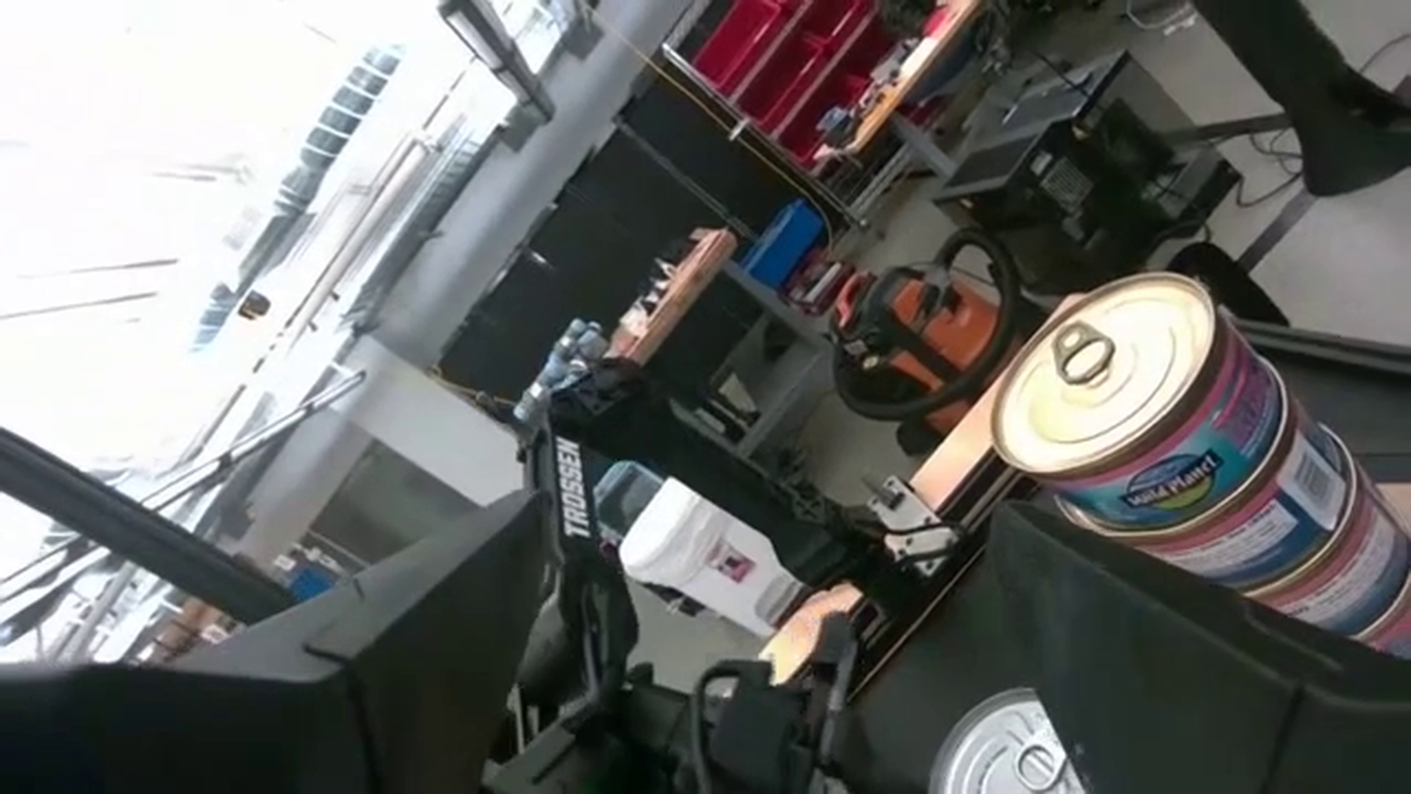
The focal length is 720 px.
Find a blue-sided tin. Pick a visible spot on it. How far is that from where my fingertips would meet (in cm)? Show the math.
Where the fingertips would meet: pixel (777, 522), depth ≈ 10.9 cm
Blue-sided tin: pixel (1138, 404), depth ≈ 22.7 cm
Ahead = object depth - fingertip depth = 22.7 - 10.9 = 11.8 cm
Right of the fingertips ≈ 12.8 cm
Down from the fingertips ≈ -1.7 cm
Total distance = sqrt(ahead^2 + right^2 + down^2) = sqrt(11.8^2 + 12.8^2 + (-1.7)^2) = 17.5 cm
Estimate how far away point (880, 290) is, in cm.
223.1
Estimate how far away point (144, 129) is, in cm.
299.5
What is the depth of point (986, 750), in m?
0.56
